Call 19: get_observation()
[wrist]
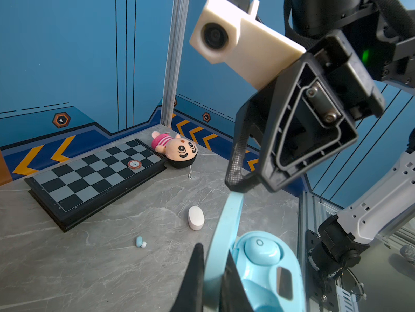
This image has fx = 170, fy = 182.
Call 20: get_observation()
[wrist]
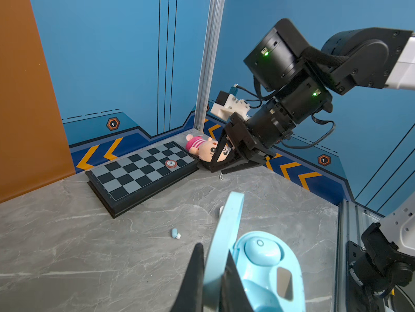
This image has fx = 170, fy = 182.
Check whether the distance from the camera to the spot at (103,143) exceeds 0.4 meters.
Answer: yes
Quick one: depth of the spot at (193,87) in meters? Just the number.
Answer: 0.840
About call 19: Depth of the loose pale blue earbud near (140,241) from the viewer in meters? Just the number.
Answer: 0.399
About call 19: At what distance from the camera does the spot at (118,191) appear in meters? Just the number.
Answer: 0.478
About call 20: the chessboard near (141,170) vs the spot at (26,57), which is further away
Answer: chessboard near (141,170)
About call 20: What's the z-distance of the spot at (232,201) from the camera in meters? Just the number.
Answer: 0.098
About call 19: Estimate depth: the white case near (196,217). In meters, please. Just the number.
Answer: 0.467
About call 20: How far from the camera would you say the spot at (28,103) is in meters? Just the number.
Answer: 0.408
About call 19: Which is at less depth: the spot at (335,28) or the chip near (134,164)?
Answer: spot at (335,28)
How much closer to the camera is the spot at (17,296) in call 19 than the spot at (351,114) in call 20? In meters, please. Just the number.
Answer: 0.283
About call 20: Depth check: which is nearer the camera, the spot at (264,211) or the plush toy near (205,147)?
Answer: spot at (264,211)
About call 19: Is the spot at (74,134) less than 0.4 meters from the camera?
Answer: no
